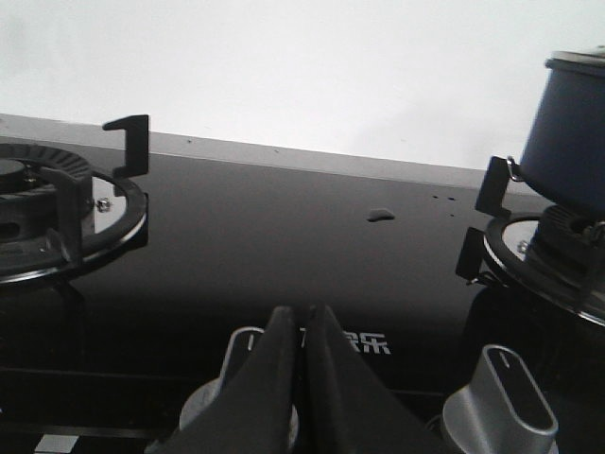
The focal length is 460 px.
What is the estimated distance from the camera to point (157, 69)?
52.0cm

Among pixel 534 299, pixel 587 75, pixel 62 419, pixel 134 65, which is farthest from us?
pixel 134 65

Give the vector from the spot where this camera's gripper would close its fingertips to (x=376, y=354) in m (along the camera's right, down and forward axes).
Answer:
(0.038, 0.040, 0.119)

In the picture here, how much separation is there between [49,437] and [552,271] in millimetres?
308

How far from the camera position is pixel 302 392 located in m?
0.114

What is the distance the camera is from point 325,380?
0.081 metres

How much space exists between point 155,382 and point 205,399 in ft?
0.147

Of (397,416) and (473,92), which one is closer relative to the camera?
(397,416)

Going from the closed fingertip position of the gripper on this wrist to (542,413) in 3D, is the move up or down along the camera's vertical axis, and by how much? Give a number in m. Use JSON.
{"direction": "down", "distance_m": 0.036}

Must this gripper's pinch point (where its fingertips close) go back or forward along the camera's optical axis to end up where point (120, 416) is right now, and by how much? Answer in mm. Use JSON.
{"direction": "forward", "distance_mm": 69}

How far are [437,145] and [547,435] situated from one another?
462 mm

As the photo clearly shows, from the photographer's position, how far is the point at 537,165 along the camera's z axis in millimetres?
314

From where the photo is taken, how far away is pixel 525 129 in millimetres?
576

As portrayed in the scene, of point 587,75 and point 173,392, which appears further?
point 587,75

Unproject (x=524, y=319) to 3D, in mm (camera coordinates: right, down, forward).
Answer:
(133, 67, 284)

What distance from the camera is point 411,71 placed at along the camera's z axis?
0.541m

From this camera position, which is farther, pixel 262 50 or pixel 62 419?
pixel 262 50

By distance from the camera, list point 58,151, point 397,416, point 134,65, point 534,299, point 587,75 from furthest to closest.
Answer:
point 134,65 → point 58,151 → point 534,299 → point 587,75 → point 397,416

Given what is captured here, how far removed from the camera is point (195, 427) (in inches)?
2.61

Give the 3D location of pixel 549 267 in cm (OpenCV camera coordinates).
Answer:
(17.2, 4.1, 32.8)

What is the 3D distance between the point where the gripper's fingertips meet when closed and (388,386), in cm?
11.7

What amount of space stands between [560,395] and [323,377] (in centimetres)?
19.9

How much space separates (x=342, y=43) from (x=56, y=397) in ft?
1.468

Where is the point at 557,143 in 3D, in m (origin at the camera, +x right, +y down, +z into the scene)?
(0.160, -0.041, 0.297)

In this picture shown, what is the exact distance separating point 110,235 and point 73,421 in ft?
0.456

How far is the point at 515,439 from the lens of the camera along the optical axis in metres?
0.155

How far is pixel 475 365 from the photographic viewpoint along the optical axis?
238mm
